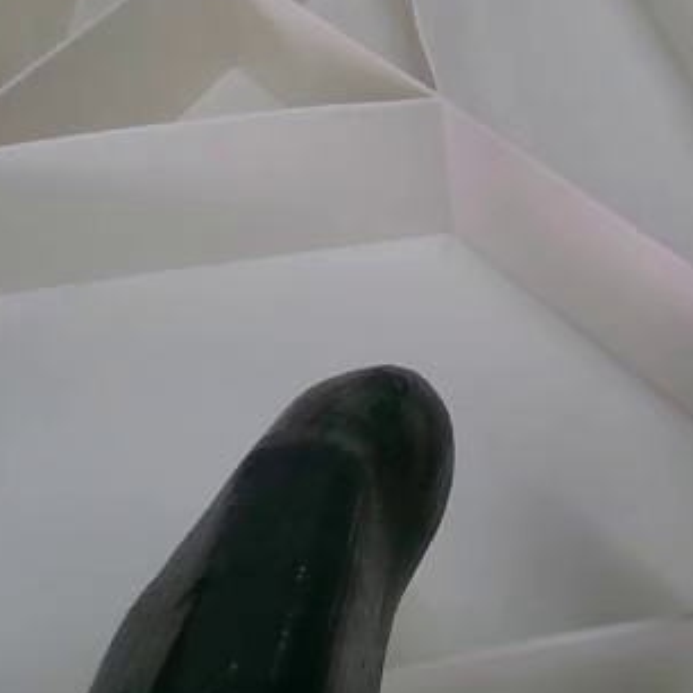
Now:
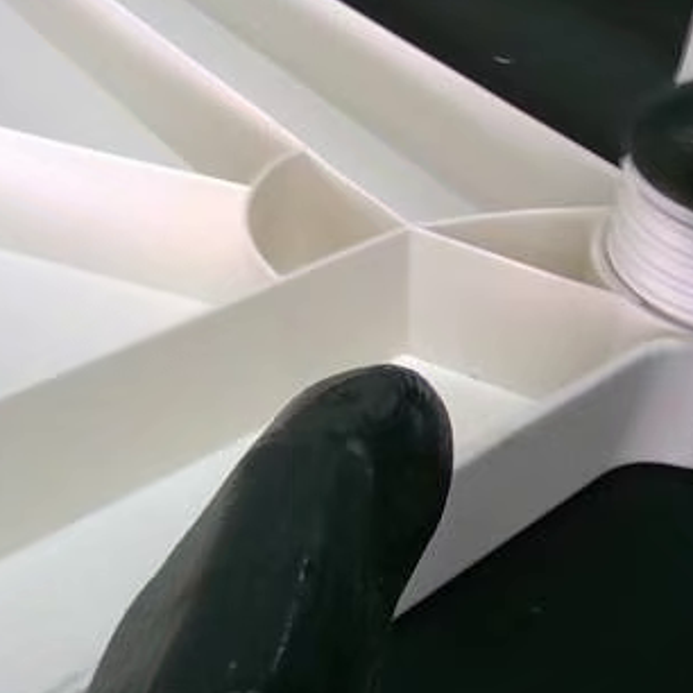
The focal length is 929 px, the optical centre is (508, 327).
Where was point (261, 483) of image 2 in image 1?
on the gripper
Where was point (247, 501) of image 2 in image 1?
on the gripper
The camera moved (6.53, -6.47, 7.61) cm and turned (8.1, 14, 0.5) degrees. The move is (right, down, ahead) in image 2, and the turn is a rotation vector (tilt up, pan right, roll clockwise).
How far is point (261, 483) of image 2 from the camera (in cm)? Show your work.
Same point in image 1: it moves with the camera, so can't triangulate
Depth by eye ~ 7.2 cm
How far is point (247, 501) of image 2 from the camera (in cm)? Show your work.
Same point in image 1: it moves with the camera, so can't triangulate
Depth by eye ~ 7.0 cm
